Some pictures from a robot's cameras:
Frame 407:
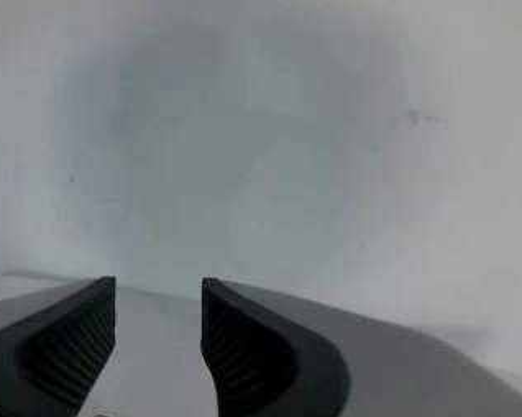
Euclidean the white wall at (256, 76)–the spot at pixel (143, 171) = 22.6 centimetres.
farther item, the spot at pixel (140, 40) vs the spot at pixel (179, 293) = The spot at pixel (179, 293).
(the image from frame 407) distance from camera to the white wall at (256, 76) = 32.5 centimetres.
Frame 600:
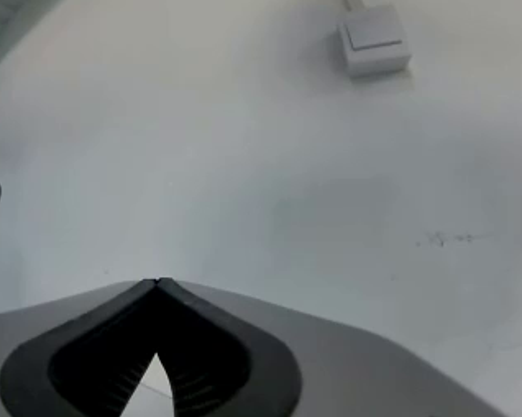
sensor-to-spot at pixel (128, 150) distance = 44.6 centimetres.
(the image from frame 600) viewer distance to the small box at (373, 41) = 29.2 centimetres.
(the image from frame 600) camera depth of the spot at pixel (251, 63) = 38.0 centimetres.
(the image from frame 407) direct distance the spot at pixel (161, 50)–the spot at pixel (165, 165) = 17.9 centimetres.
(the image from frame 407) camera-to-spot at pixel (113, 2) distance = 26.6 centimetres.
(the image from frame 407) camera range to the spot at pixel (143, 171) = 36.2 centimetres.
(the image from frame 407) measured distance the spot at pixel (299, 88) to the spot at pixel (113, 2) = 32.5 centimetres.
